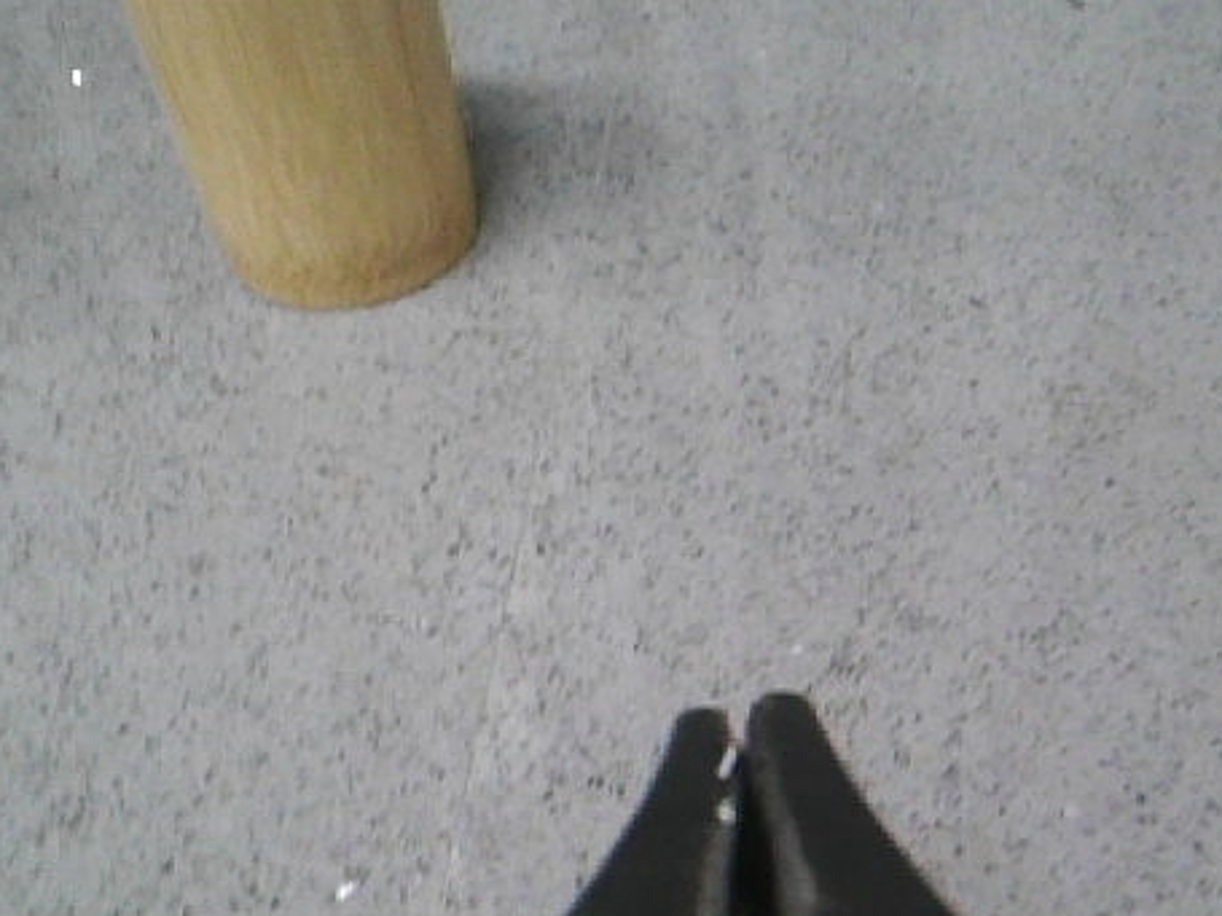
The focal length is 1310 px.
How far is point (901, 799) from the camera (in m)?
0.285
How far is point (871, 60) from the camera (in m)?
0.479
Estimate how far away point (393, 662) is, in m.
0.309
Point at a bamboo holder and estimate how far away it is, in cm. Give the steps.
Location: (280, 57)
Edges: (155, 79), (442, 20)
Span in the image = sqrt((442 - 155)**2 + (79 - 20)**2) = 293 px
Real span ~ 7.4 cm
Depth = focal length * real span / span in the image = 1310 * 7.4 / 293 = 33.1 cm
